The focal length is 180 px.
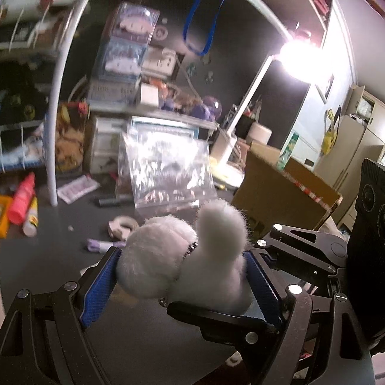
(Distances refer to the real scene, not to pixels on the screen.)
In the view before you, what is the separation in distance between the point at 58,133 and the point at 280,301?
38.5cm

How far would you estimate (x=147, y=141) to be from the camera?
34.2cm

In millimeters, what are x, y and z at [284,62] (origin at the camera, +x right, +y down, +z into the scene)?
(281, -391, 392)

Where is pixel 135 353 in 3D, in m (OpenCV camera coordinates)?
(-0.056, 0.167, 0.129)

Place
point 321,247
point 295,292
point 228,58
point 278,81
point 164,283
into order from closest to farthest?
point 295,292
point 164,283
point 321,247
point 228,58
point 278,81

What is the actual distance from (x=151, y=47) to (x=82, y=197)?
45.0 centimetres

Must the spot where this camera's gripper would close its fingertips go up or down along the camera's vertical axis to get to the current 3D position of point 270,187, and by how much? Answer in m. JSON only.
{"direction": "up", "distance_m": 0.049}

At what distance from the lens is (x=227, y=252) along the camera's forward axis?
90mm

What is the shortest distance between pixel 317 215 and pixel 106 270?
242 millimetres

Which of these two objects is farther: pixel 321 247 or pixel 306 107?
pixel 306 107

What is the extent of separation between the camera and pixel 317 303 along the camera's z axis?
6.4 cm

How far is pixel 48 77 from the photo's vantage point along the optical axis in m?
0.26

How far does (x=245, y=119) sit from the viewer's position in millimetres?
694

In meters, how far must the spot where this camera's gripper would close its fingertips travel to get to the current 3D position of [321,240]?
0.12

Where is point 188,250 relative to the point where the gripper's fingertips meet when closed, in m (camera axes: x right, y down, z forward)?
(0.007, -0.007, -0.025)

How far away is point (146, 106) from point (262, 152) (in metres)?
0.24

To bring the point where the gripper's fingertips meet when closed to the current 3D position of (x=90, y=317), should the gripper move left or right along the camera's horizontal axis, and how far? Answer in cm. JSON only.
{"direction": "left", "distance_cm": 3.8}

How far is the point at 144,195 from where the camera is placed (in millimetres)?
314

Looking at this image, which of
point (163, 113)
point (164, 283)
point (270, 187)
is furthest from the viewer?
point (163, 113)

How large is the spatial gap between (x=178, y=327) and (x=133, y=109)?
14.97 inches

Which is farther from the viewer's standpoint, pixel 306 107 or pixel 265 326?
pixel 306 107

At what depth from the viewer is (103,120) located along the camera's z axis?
30.6cm

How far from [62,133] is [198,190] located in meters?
0.31

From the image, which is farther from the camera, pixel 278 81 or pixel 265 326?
pixel 278 81

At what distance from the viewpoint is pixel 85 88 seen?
25.9cm

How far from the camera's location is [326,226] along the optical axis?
1.25m

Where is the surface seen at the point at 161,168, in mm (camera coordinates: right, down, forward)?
(-60, -48, 354)
